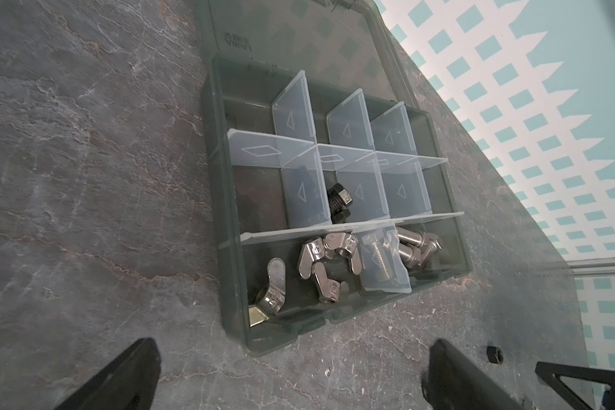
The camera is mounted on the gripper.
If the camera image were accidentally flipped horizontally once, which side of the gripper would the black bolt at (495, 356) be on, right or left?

left

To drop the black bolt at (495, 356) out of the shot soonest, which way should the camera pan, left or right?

left

